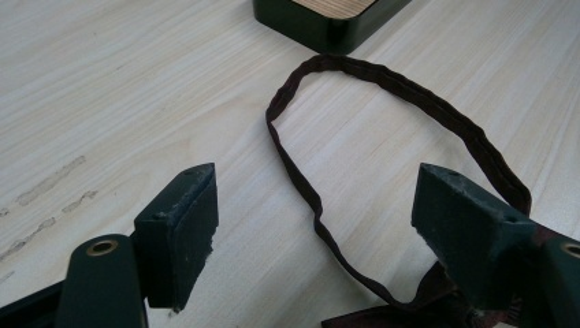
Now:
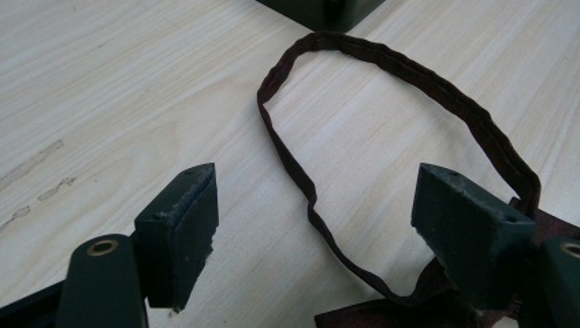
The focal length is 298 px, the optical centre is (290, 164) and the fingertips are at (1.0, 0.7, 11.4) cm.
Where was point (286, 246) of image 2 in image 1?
[294, 256]
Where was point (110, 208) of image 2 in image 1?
[129, 220]
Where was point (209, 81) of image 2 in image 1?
[221, 100]
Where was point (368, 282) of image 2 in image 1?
[372, 289]
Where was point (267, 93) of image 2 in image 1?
[275, 111]
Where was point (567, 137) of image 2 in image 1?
[558, 152]
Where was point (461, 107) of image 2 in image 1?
[457, 124]
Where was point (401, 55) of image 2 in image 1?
[400, 75]
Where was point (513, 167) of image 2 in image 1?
[506, 181]
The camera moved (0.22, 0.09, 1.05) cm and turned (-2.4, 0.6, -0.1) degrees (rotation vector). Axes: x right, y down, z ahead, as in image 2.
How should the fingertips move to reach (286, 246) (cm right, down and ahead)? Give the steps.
Match in image 1: (294, 256)
Lens distortion: small
With the camera's turn undone = (294, 256) rotated by (2.4, -0.6, 0.1) degrees = (291, 242)
Shift in x = 291 - 286 = 5 px, too small to triangulate
Estimated depth ≈ 13.6 cm
Right of the camera = (x - centre x) · depth / focal length = (286 - 290) · 13.6 / 298 = -0.2 cm
Down from the camera = (y - centre y) · depth / focal length = (246 - 164) · 13.6 / 298 = 3.7 cm
From the fingertips = (right, down, depth) - fingertips = (-0.2, 3.7, 13.6) - (1.0, 0.7, 11.4) = (-1.2, 3.0, 2.2) cm
Would closing now pinch that exact spot? no
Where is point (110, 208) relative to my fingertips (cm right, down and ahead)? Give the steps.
Match in image 1: (129, 220)
Lens distortion: small, but the shift is too small to rely on once the turn is undone
Estimated depth ≈ 14.4 cm
Right of the camera = (x - centre x) · depth / focal length = (110 - 290) · 14.4 / 298 = -8.7 cm
Down from the camera = (y - centre y) · depth / focal length = (208 - 164) · 14.4 / 298 = 2.1 cm
From the fingertips = (right, down, depth) - fingertips = (-8.7, 2.1, 14.4) - (1.0, 0.7, 11.4) = (-9.7, 1.4, 3.0) cm
Would closing now pinch that exact spot? no
